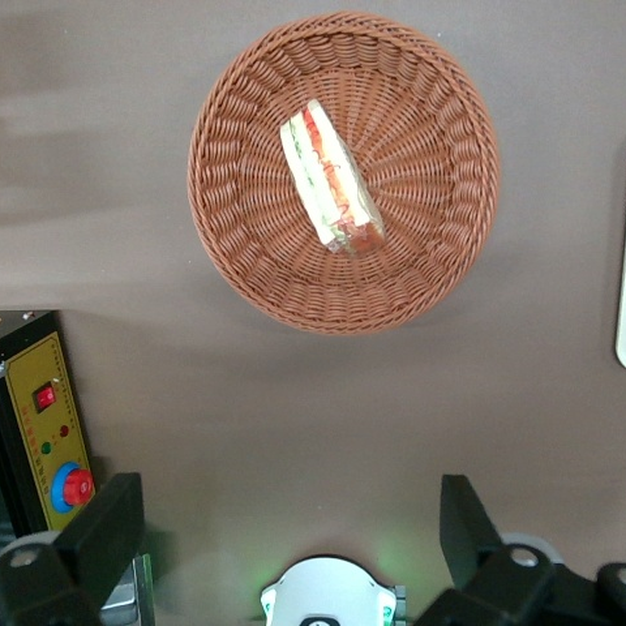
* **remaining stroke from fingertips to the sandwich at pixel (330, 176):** 0.295 m.
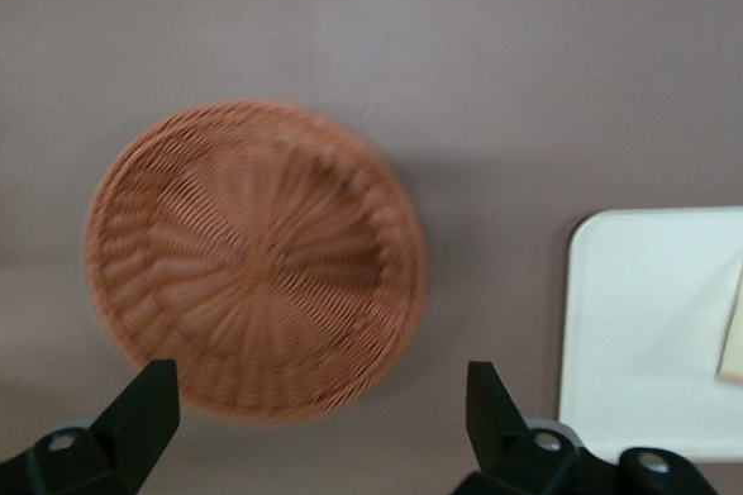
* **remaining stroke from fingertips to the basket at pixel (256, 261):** 0.302 m.
